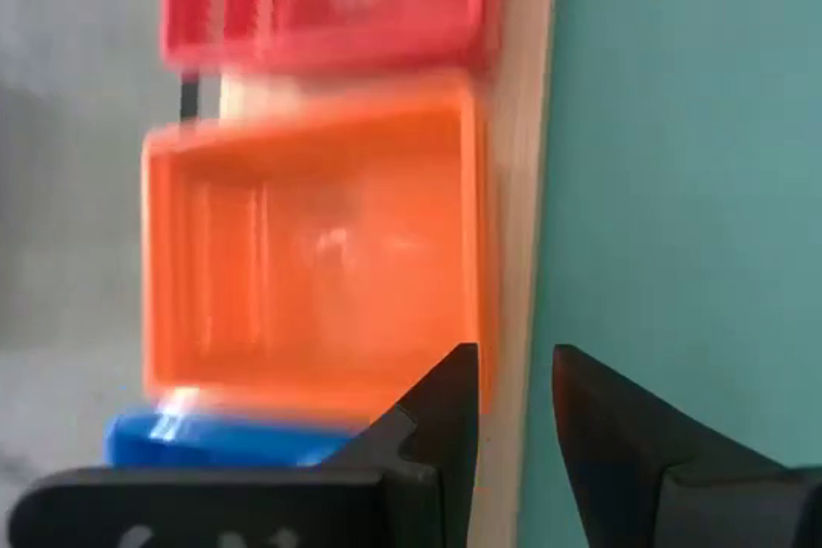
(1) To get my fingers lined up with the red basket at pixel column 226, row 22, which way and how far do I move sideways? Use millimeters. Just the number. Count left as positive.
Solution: +134
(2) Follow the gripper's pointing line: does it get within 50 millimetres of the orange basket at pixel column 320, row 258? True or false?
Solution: False
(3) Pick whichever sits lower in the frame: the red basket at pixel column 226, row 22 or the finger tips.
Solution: The finger tips
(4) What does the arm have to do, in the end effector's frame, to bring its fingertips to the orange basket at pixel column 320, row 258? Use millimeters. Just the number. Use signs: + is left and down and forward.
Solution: +94, +27, +163
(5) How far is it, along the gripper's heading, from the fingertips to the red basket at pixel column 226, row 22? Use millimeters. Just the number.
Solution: 177
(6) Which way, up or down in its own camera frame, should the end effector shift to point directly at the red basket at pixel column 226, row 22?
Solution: up
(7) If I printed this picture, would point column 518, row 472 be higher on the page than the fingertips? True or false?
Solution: False
